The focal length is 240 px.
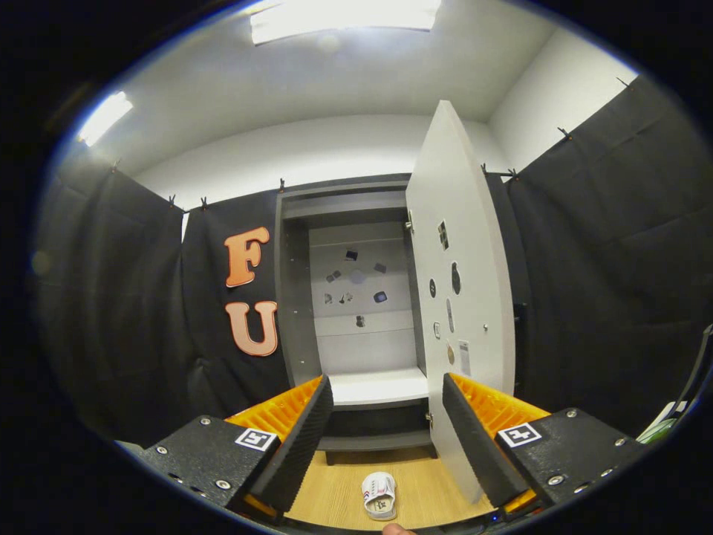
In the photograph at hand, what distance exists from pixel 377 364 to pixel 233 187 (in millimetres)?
1524

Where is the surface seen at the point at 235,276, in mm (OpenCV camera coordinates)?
(-601, 46, 1094)

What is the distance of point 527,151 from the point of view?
1.219 metres

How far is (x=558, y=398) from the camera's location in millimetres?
673

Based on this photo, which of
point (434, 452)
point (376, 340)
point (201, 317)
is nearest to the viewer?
point (434, 452)

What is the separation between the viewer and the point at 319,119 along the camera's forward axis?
164.0 centimetres

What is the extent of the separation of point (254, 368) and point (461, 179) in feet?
3.895

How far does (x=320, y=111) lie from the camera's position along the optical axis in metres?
1.598

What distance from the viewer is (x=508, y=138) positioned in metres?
1.392

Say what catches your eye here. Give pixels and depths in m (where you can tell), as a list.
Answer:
- small white shoe (379, 495)
- shoe cabinet (359, 297): 0.865 m
- white shelf (379, 387): 0.614 m
- wooden floor (426, 484)

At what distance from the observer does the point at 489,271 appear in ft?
0.691

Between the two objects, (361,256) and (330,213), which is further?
(361,256)

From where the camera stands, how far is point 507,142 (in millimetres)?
1412

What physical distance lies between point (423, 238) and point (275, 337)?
856mm

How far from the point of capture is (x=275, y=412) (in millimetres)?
97

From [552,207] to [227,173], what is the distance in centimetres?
202.8

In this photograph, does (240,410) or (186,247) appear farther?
(186,247)

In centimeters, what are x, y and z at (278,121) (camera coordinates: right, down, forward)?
(-70.6, -141.0, 163.0)
